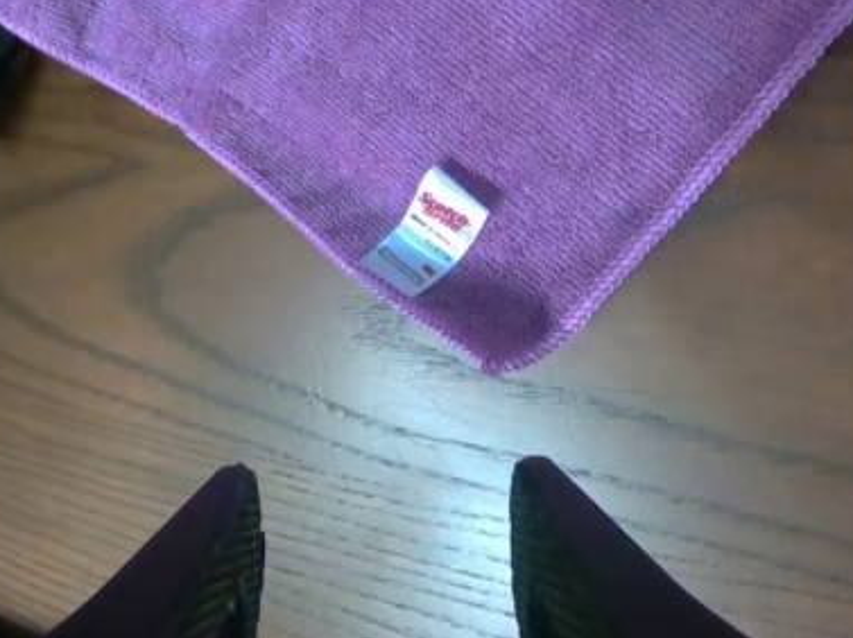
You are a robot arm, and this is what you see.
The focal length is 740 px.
the tag left-right offset from the fingertips (centimetres; count left as positive):
-1.2
measured fingertip distance to the cloth at 530,16 (centimetres):
14.6
sensor-to-tag distance (centimetres):
21.1
